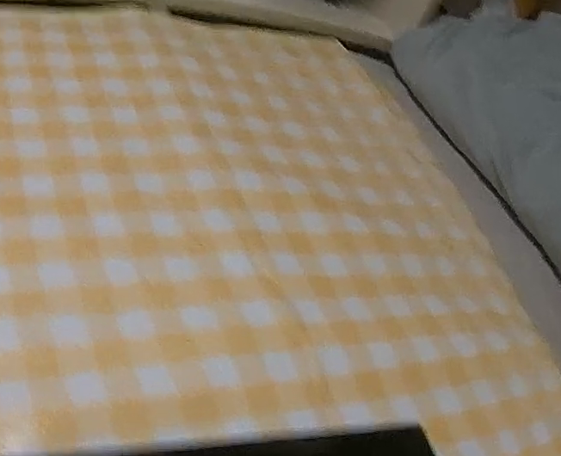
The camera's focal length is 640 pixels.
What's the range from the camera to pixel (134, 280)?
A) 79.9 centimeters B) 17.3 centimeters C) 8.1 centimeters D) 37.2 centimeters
D
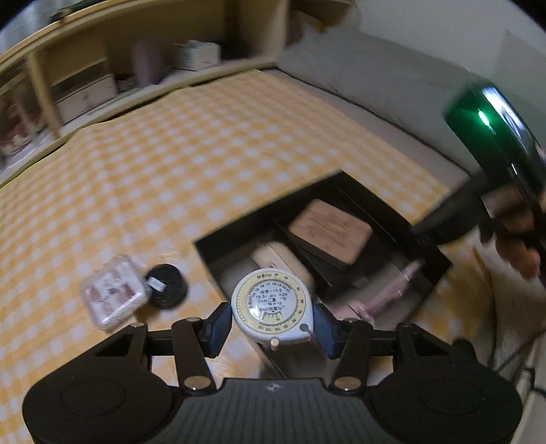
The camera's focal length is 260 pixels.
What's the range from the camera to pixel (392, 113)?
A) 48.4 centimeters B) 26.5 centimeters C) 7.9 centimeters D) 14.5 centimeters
A
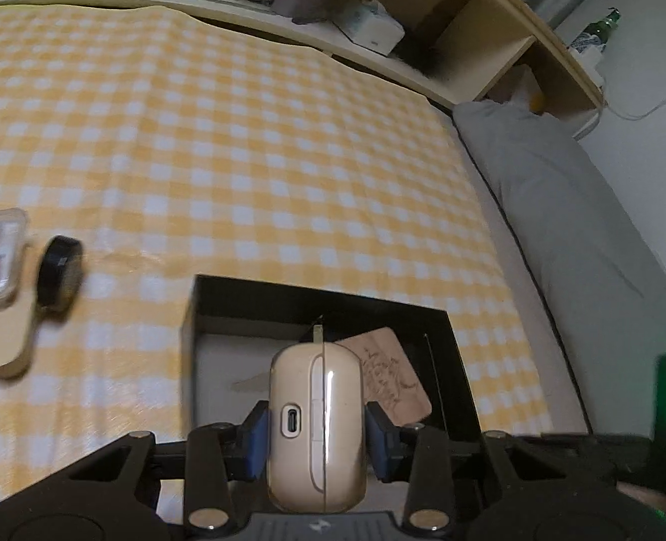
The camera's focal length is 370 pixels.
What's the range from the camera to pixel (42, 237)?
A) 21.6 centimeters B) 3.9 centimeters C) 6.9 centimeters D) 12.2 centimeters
A
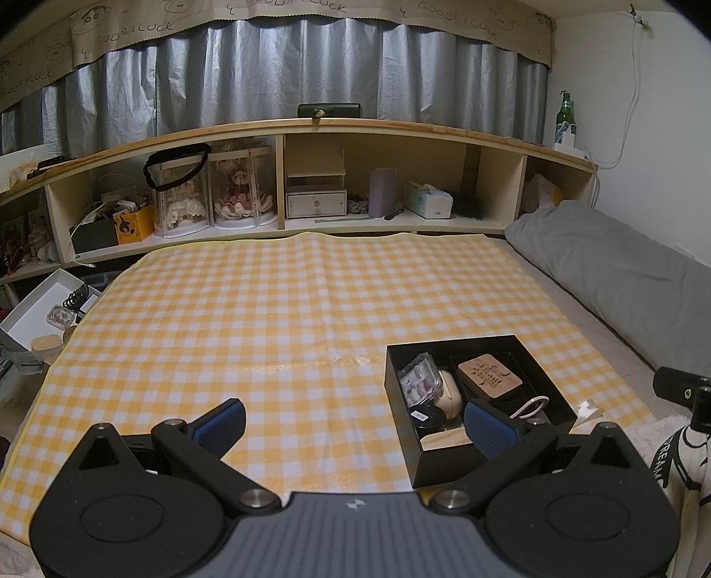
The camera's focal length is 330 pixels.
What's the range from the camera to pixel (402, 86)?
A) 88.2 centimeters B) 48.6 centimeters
A
